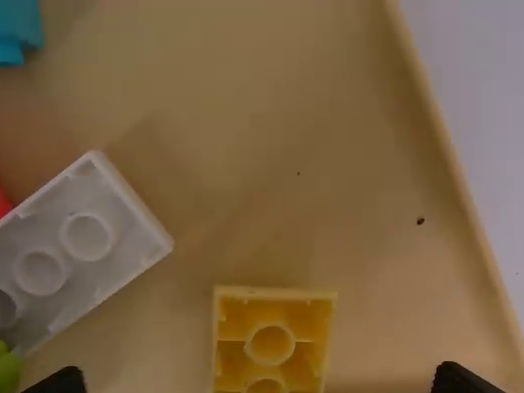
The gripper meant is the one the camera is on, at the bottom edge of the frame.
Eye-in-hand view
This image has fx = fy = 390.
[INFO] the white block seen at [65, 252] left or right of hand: left
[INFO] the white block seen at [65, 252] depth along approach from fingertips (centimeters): 2.2
